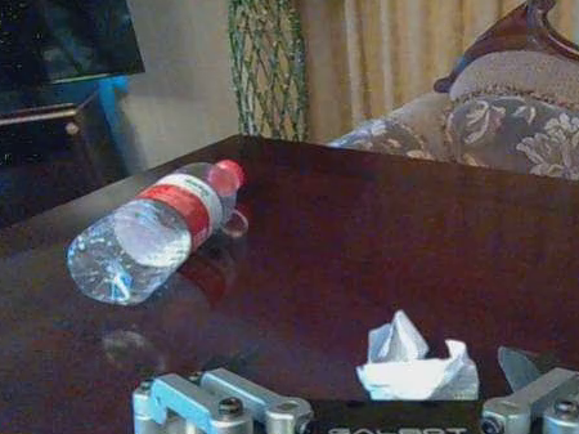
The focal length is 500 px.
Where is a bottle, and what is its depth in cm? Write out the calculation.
Position in the image: (155, 231)
Edges: (137, 194), (183, 263)
Size in the image = √((183 − 137)² + (263 − 194)²) = 83 px
Actual size ≈ 5.9 cm
Depth = focal length × actual size ÷ size in the image = 500 × 5.9 ÷ 83 = 35.5 cm
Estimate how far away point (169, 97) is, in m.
2.565
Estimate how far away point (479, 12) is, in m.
2.089
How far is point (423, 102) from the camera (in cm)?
165.8
